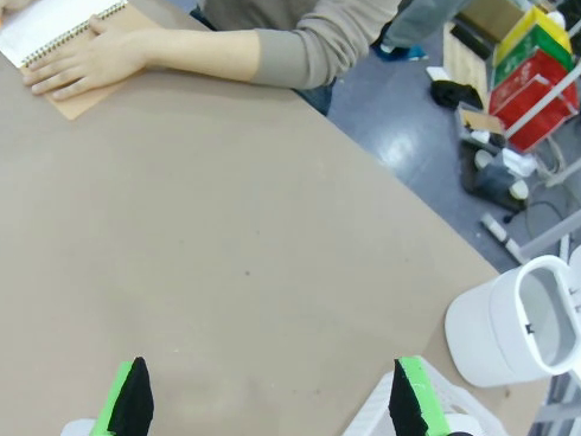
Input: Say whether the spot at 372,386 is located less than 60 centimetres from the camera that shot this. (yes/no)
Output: Yes
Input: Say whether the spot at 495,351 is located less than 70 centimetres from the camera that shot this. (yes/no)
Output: Yes
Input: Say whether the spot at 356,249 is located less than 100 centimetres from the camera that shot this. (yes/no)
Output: Yes
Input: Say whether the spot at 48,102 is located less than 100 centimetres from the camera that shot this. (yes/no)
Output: Yes
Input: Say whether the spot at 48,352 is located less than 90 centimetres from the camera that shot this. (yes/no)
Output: Yes
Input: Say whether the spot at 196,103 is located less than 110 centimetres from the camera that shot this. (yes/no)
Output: Yes
